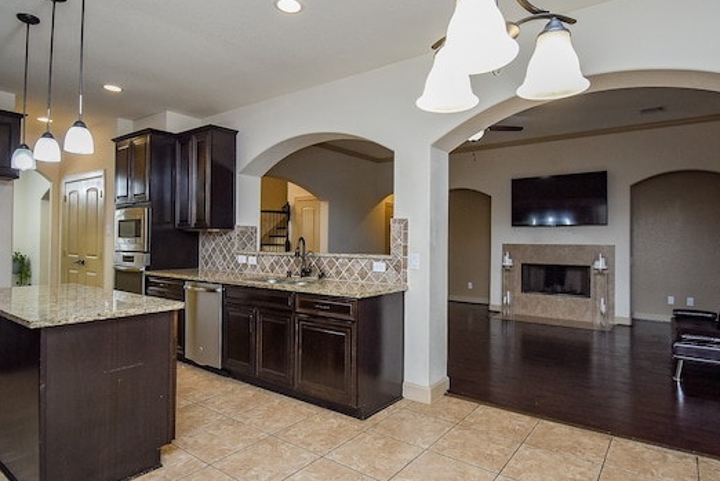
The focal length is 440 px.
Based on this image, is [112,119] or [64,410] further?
[112,119]

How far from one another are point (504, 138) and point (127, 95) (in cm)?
563

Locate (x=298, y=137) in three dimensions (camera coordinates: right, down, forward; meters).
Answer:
(-0.61, -1.02, 4.39)

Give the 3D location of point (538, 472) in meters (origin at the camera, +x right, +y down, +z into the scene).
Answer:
(0.99, 1.29, 2.44)

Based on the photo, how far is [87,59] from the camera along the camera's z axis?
366 cm

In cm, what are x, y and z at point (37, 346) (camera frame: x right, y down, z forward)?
(-148, 49, 196)

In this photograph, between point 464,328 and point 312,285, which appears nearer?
point 312,285

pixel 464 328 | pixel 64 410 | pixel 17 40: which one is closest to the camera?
pixel 64 410

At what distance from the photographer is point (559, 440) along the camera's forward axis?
285 cm

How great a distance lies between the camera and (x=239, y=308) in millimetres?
3836

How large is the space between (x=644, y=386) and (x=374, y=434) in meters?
2.66

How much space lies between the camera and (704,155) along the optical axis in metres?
6.35

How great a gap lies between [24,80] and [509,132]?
630 cm

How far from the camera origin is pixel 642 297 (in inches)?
288

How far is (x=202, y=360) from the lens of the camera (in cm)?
416

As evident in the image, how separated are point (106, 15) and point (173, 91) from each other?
4.93 feet

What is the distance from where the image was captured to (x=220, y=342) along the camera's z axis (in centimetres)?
399

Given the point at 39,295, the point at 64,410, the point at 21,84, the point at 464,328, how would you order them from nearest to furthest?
the point at 64,410, the point at 39,295, the point at 21,84, the point at 464,328

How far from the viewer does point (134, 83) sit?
13.8 feet

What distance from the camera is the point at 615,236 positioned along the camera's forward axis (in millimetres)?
6897

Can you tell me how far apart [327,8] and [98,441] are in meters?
2.82

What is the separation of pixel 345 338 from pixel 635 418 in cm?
218

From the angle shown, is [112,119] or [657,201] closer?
[112,119]
